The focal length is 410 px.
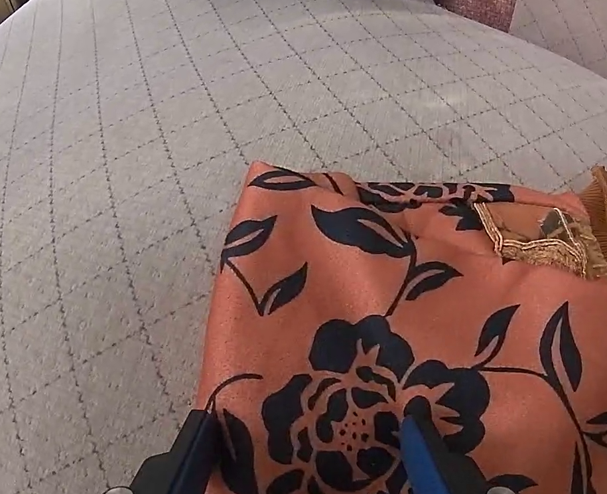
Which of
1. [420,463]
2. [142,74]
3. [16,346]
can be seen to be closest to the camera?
[420,463]

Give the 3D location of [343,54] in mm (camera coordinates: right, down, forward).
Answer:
(27, -135, 263)

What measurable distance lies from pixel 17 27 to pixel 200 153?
0.356 metres

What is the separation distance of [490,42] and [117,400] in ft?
1.189

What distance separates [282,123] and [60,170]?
0.129 m

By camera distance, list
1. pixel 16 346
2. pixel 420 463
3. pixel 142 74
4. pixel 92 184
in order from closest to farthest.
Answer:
pixel 420 463, pixel 16 346, pixel 92 184, pixel 142 74

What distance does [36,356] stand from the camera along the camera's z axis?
0.142 meters

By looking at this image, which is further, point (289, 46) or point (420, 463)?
point (289, 46)

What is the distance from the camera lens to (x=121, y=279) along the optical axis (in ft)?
0.537

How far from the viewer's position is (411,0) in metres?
0.324

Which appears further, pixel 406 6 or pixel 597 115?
pixel 406 6

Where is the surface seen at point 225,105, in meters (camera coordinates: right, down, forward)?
(-0.045, -0.084, 0.230)

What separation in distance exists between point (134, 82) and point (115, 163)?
82mm

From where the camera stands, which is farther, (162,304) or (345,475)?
(162,304)

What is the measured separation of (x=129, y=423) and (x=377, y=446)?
0.089 m

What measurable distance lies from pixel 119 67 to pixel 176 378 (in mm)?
236

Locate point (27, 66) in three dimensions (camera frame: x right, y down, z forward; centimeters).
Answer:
(-24.2, -17.3, 27.9)

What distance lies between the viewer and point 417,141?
0.708 feet

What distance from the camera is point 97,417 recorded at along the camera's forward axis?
130 millimetres

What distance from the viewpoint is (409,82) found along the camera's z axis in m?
0.248

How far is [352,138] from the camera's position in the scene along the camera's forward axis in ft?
0.706

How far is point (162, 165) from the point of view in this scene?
202 mm

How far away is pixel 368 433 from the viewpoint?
11.9cm
